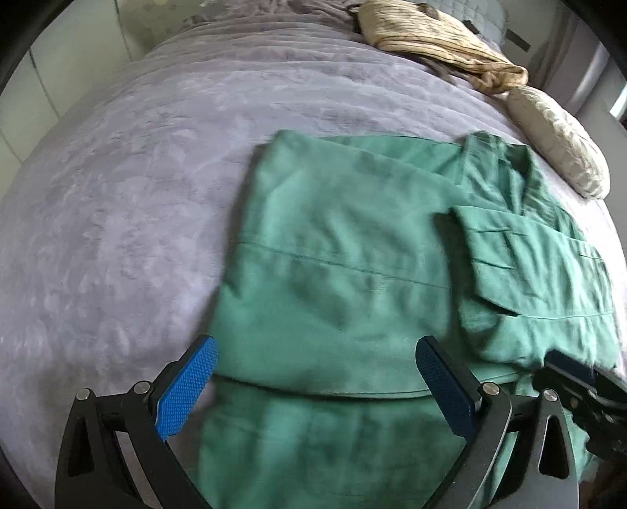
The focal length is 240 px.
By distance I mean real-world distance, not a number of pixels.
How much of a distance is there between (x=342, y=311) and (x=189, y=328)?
11.5 cm

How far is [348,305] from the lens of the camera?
0.538ft

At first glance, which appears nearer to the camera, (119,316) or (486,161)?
(119,316)

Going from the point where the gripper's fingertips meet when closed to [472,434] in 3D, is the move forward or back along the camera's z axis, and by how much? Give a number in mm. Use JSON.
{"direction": "back", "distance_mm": 79}

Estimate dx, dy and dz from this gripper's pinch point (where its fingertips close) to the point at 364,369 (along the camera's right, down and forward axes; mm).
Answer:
(33, 32, 20)

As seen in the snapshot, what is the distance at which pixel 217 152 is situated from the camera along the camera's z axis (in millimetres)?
210

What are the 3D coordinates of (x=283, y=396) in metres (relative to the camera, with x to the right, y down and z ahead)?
(-0.021, 0.085, 0.146)

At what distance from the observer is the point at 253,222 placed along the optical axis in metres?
0.18

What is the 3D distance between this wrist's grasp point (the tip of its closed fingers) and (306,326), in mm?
27

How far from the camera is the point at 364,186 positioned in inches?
7.50

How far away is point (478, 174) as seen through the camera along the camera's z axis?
0.21 metres

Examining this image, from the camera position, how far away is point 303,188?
7.43 inches

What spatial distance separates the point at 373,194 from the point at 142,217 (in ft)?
0.69

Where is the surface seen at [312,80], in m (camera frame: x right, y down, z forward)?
(-0.005, -0.270, 0.270)

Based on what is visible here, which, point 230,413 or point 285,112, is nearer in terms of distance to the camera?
point 230,413

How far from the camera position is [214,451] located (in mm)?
120

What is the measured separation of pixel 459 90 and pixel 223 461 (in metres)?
0.64

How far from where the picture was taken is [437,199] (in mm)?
197

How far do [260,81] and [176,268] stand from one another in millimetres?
282

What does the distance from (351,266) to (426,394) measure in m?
0.11

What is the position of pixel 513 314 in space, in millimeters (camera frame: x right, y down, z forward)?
(176, 40, 160)

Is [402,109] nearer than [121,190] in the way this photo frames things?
No

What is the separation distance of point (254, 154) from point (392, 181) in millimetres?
134

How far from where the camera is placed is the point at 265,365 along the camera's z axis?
14.4 centimetres

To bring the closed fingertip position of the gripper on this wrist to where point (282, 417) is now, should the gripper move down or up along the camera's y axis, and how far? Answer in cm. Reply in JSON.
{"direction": "down", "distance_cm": 6.2}
